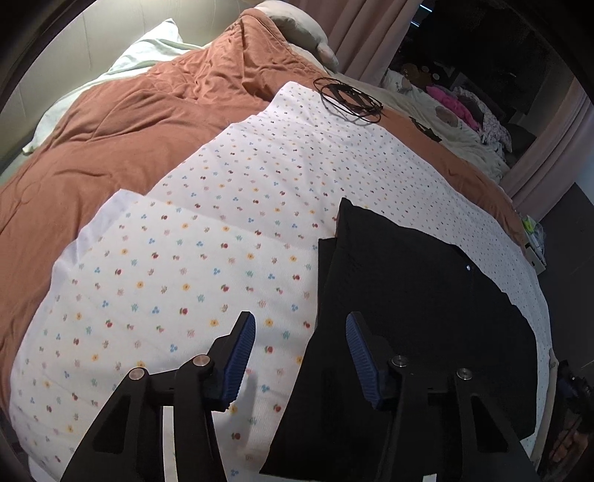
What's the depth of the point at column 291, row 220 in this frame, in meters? 0.299 metres.
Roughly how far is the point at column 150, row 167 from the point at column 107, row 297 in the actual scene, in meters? 0.212 metres.
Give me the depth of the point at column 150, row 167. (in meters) 0.272 metres.
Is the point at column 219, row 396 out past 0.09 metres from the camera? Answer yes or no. No.
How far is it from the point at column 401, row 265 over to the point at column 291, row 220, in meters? 0.166 metres.
